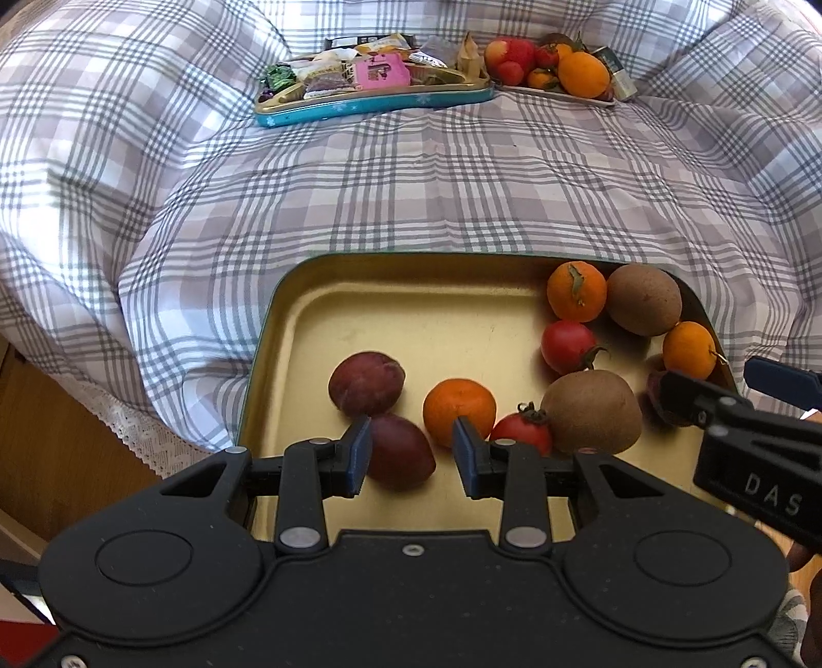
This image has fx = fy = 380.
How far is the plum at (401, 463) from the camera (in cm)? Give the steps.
Physical size ≈ 3.7 cm
Edge pixels: (400, 490), (405, 418)
Size in the image = √((405 − 400)² + (490 − 418)²) = 72 px
Depth = focal length × physical size / size in the image = 380 × 3.7 / 72 = 19.5 cm
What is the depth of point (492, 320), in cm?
25.7
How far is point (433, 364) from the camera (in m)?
0.242
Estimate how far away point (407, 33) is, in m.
0.479
